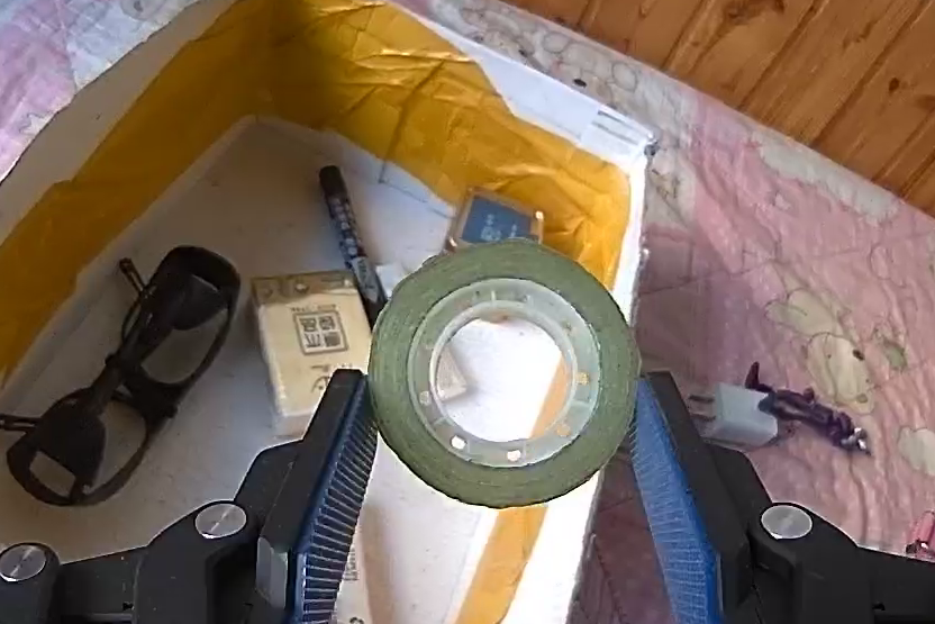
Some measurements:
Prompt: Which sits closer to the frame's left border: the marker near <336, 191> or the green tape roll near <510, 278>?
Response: the marker

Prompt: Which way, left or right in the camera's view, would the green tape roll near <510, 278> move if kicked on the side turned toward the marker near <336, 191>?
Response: right

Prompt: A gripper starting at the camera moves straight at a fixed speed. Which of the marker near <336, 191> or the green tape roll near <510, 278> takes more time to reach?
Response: the marker

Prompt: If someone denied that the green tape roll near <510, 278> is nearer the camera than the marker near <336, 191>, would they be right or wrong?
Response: wrong

